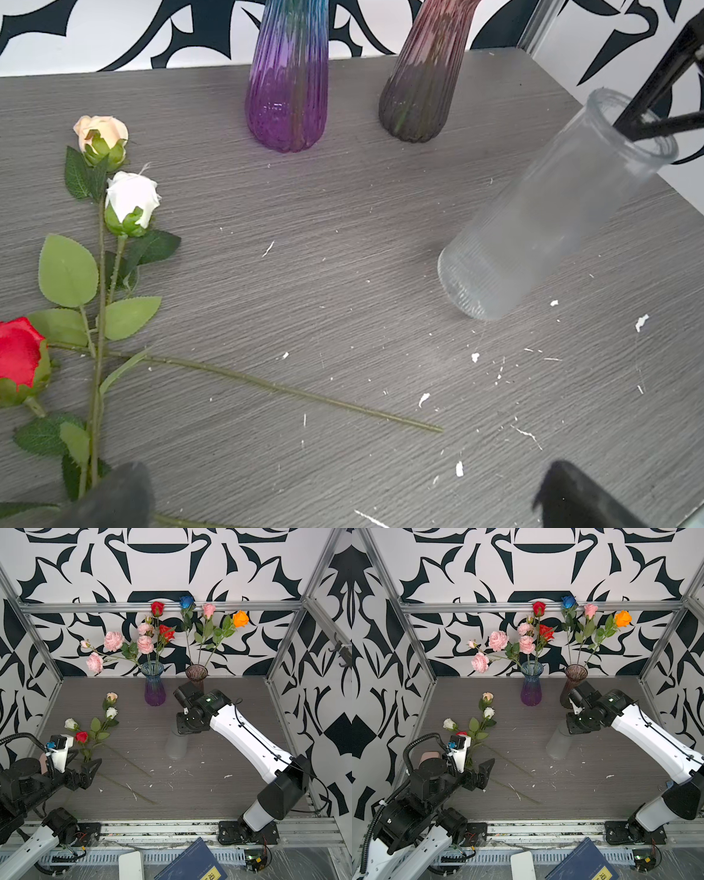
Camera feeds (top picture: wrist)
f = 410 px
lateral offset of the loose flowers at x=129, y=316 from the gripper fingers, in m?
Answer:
0.187 m to the left, approximately.
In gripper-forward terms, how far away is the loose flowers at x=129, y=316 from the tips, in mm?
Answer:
246 mm along the approach axis.
